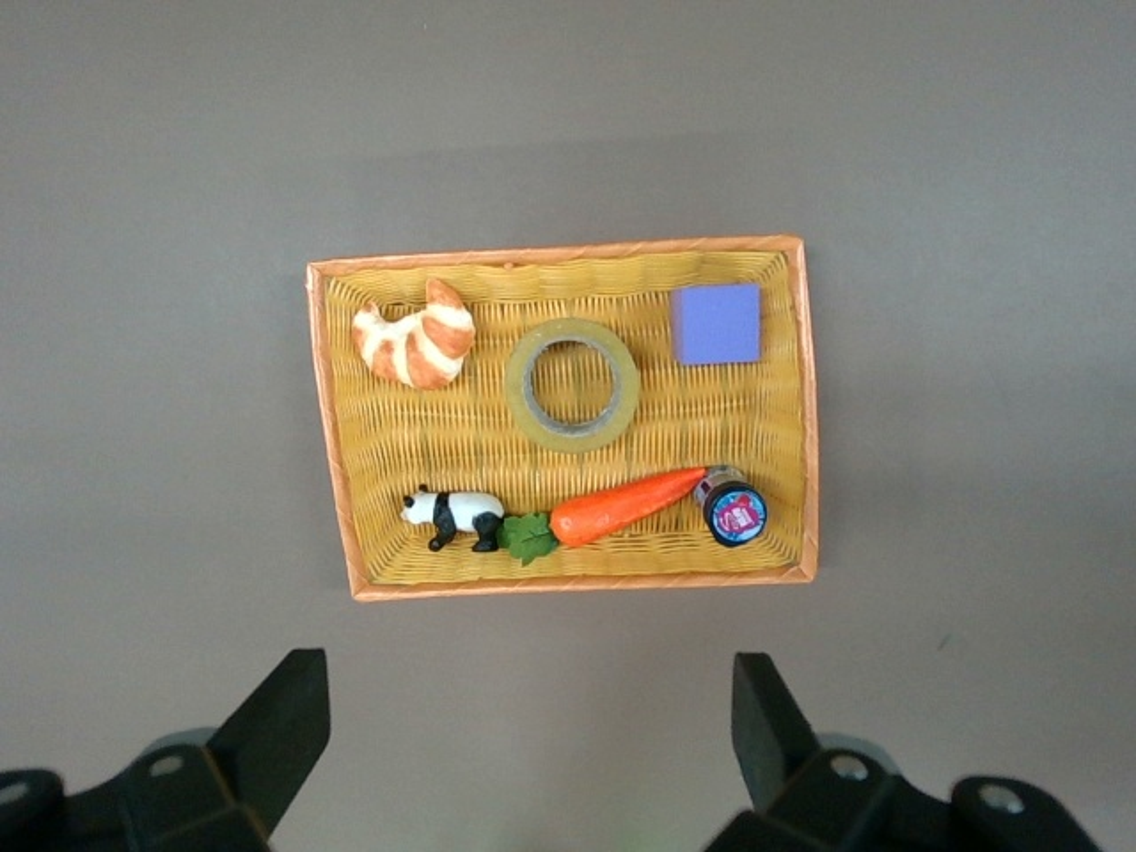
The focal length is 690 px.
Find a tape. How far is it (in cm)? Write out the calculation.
Pixel: (519, 386)
Edges: (571, 318), (571, 453)
Apparent size = 453 - 318 = 135 px
Actual size ≈ 11.1 cm
Distance from the camera = focal length × actual size / apparent size = 690 × 11.1 / 135 = 56.7 cm
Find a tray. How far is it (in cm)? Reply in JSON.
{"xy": [382, 467], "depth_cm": 61.4}
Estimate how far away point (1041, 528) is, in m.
0.629
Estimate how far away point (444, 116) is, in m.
0.586
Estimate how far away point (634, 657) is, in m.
0.654
